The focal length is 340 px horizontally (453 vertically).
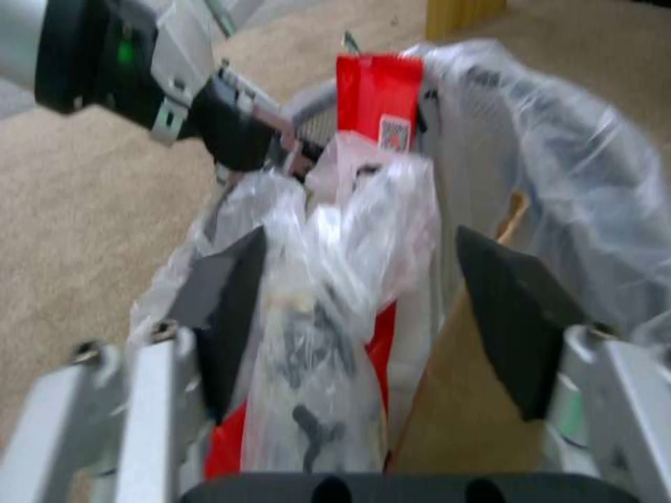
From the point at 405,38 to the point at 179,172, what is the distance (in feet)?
2.660

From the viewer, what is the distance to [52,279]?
0.603 m

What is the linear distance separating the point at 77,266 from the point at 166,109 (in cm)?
60.9

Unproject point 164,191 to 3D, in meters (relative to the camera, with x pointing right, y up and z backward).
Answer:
(-0.377, 0.100, -0.745)

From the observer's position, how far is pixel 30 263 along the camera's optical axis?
2.073 feet

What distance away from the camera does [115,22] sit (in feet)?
0.476

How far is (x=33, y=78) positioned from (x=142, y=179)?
2.341 ft

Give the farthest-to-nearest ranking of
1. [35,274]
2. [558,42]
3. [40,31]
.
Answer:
[558,42], [35,274], [40,31]

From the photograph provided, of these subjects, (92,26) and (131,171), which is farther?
(131,171)

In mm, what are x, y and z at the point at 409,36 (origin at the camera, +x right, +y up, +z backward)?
(254, 550, -1150)

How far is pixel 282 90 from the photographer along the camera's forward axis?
1.016m

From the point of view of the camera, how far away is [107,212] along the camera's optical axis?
0.710 meters

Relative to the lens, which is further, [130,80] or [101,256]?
[101,256]

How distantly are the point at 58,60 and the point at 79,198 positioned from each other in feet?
2.497

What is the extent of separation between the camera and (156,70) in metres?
0.154

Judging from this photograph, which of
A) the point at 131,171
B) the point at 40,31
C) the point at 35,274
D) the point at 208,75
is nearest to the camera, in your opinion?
the point at 40,31

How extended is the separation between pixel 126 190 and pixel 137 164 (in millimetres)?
80

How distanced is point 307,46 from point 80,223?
0.830 meters

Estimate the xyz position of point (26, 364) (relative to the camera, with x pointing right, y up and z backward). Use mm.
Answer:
(-461, -127, -503)

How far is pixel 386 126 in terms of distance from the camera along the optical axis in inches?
7.01

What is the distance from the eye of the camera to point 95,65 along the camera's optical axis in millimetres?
146

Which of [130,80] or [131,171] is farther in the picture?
[131,171]

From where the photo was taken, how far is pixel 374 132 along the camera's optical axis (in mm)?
177
